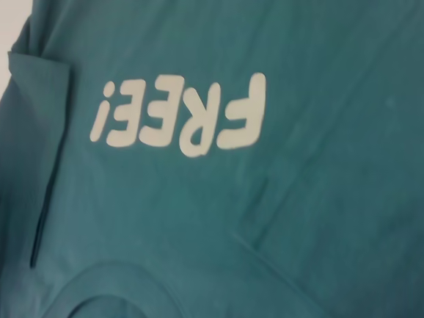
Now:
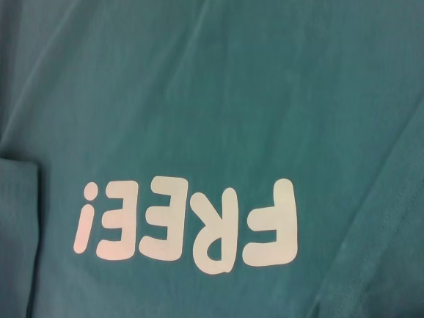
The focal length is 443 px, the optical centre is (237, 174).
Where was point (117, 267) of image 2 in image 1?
[120, 152]
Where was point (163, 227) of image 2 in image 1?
[160, 118]
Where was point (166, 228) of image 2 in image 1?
[162, 119]
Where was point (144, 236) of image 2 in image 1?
[144, 127]
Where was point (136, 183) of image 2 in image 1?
[144, 81]
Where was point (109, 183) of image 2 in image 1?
[124, 81]
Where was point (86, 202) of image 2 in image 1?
[104, 98]
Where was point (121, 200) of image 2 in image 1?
[131, 96]
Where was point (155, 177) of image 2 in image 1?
[159, 75]
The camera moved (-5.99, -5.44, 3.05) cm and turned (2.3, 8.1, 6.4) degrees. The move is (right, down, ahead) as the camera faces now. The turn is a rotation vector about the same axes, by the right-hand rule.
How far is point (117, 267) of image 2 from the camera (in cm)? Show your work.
In image 1: (120, 152)
Lens distortion: small
Without the rotation = (120, 152) rotated by (-2.3, -8.1, -6.4) degrees = (49, 187)
Parallax in y = 187 - 267 = -80 px
Pixels from centre = 187 - 174 = 13 px
Depth = (focal length × move down - pixels from centre × move ahead) / parallax = (443 × (-5.44) - 13 × 3.05) / (-80) = (-2409.92 - 39.65) / (-80) = -2449.57 / (-80) = 30.6 cm
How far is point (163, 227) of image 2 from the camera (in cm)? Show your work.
In image 1: (160, 118)
Lens distortion: small
Without the rotation = (160, 118) rotated by (-2.3, -8.1, -6.4) degrees = (89, 147)
Parallax in y = 147 - 227 = -80 px
Pixels from centre = 147 - 174 = -27 px
Depth = (focal length × move down - pixels from centre × move ahead) / parallax = (443 × (-5.44) - (-27) × 3.05) / (-80) = (-2409.92 - (-82.35)) / (-80) = -2327.57 / (-80) = 29.1 cm
